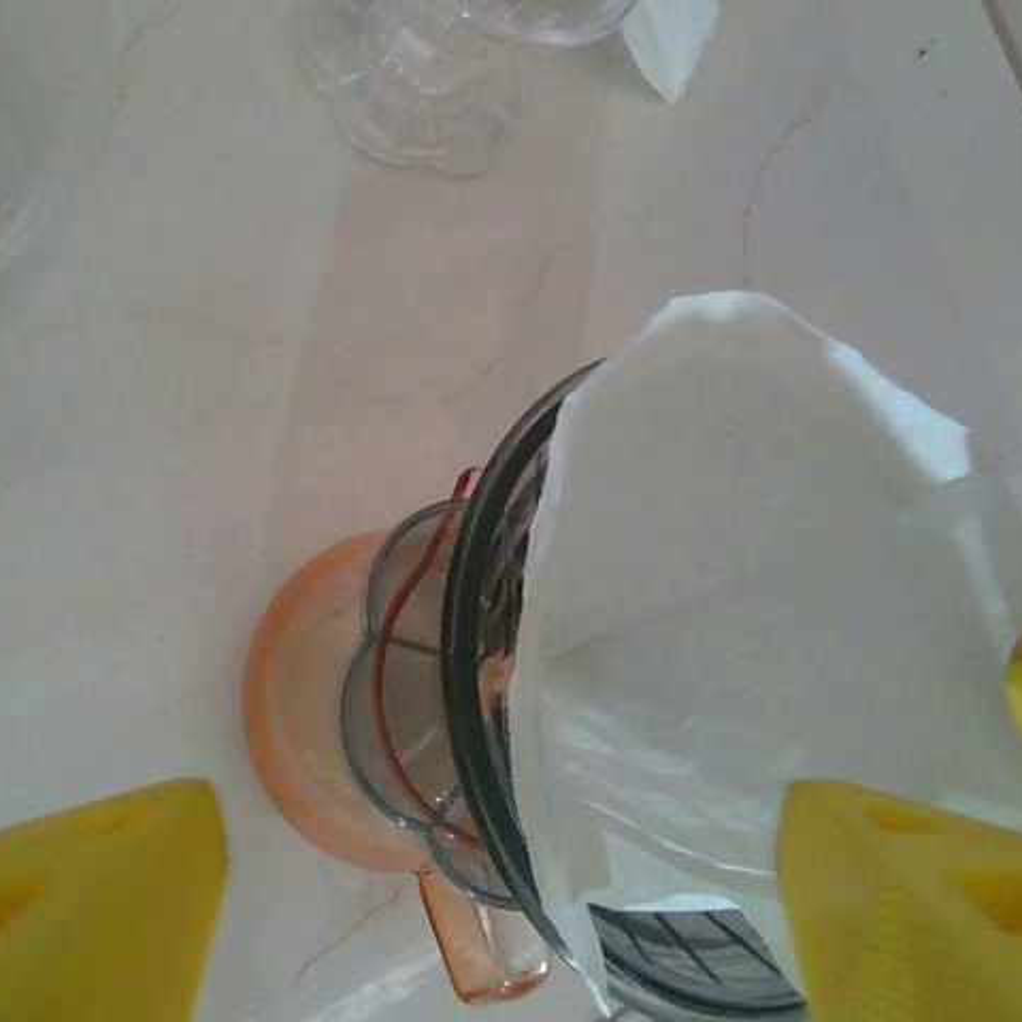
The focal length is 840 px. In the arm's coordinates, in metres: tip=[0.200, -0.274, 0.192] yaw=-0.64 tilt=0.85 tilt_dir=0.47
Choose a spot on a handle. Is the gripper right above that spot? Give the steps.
Handle: pixel (514, 969)
Spot straight below the gripper: (454, 815)
Error right in the image ≈ 0.056 m
Error up in the image ≈ -0.042 m
Image right, in the arm's axes = (cos(yaw), sin(yaw)) = (cos(-0.64), sin(-0.64)) = (0.802, -0.597)
Image up, in the arm's axes = (-sin(yaw), cos(yaw)) = (0.597, 0.802)
Move = error right × image right + error up × image up = 0.056 × (0.802, -0.597) + (-0.042) × (0.597, 0.802) = (0.020, -0.067) m
Goal = tip + move = (0.200, -0.274) + (0.020, -0.067) = (0.220, -0.341) m
Length of the move = √(0.020² + (-0.067)²) = 0.070 m
Lined up (within 0.02 m)? 0.070 ≥ 0.02, so no
